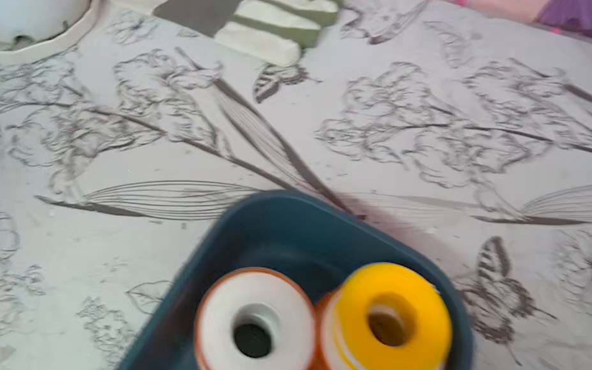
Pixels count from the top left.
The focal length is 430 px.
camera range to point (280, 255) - 33.0 centimetres
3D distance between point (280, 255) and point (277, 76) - 18.1 centimetres
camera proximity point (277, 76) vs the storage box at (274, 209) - the storage box at (274, 209)
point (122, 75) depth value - 41.3 centimetres
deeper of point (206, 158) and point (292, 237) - point (206, 158)
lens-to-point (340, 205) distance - 36.4 centimetres
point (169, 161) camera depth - 36.8 centimetres
